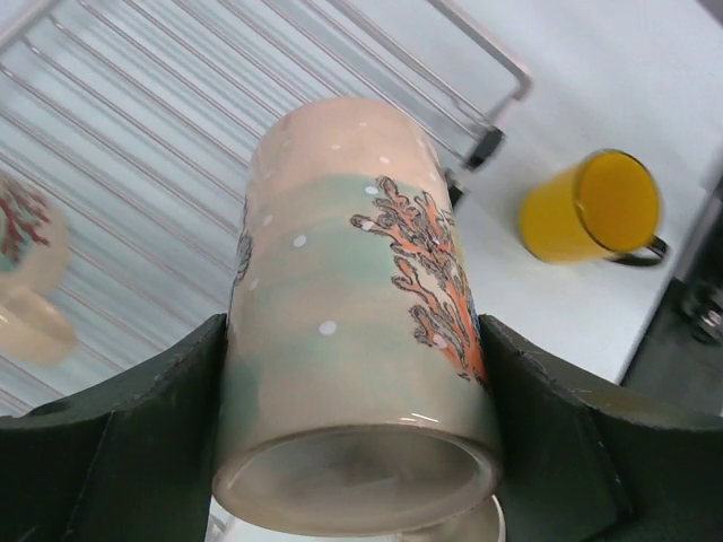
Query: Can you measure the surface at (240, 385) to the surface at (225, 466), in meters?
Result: roughly 0.017 meters
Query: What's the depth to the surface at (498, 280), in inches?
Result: About 16.3 inches.
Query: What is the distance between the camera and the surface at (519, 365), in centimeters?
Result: The camera is 10.0 centimeters from the surface at (519, 365).
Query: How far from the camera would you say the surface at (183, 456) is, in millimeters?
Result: Somewhere near 91 millimeters.
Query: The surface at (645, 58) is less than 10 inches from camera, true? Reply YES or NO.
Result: NO
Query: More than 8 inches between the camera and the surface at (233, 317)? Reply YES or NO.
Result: NO
